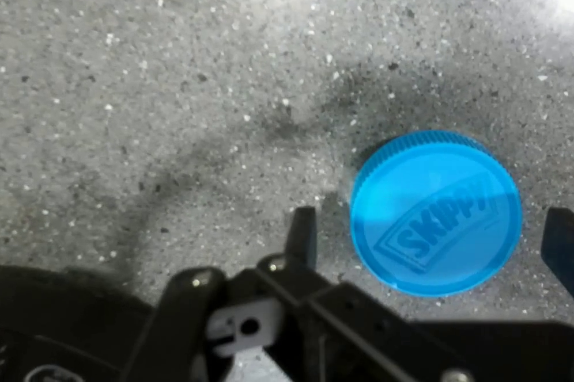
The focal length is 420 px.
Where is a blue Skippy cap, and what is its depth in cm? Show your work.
Position in the image: (436, 210)
Edges: (350, 213), (521, 213)
Span in the image = 521 - 350 = 171 px
Actual span ≈ 6.8 cm
Depth = focal length × actual span / span in the image = 420 × 6.8 / 171 = 16.7 cm
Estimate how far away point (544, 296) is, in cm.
21.0
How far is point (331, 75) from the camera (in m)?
0.175
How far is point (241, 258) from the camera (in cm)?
20.3
